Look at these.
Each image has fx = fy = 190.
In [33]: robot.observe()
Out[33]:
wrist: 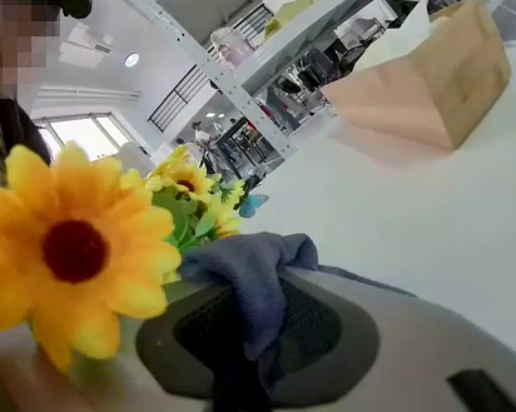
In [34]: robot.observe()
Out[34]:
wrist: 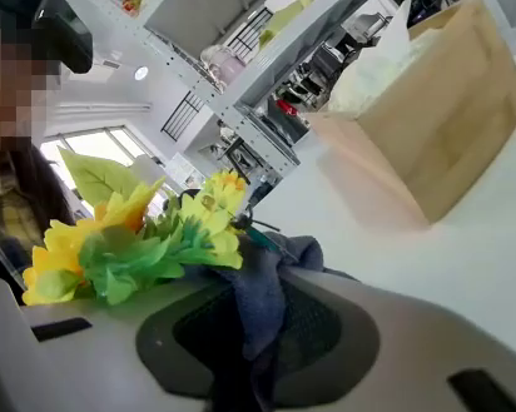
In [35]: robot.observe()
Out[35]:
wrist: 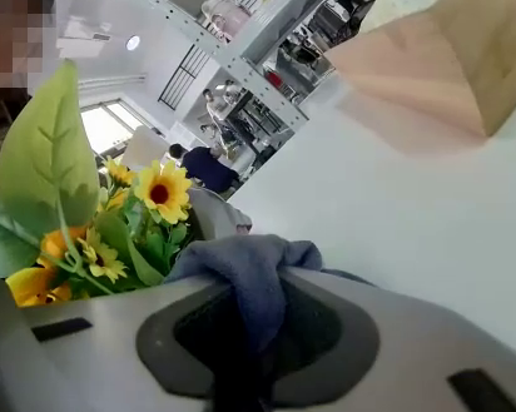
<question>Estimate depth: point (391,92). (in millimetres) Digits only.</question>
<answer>140</answer>
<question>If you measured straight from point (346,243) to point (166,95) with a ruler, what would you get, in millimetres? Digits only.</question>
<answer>7972</answer>
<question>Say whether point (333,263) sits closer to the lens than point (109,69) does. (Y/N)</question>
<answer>Y</answer>
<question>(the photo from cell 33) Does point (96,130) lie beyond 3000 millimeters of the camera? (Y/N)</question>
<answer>Y</answer>
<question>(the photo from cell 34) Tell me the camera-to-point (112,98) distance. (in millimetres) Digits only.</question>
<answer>4474</answer>
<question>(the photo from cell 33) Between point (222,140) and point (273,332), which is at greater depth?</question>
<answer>point (222,140)</answer>
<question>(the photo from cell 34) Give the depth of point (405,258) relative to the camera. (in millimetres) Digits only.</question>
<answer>97</answer>
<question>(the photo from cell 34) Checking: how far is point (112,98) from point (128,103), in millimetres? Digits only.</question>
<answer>682</answer>
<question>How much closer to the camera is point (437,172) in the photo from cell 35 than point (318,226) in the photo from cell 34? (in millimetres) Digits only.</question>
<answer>109</answer>
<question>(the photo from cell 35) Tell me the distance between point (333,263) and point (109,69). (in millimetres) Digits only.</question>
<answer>7470</answer>
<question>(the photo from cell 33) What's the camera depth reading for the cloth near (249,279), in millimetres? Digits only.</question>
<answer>89</answer>
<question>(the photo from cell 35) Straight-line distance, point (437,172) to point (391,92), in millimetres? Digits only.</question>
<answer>105</answer>
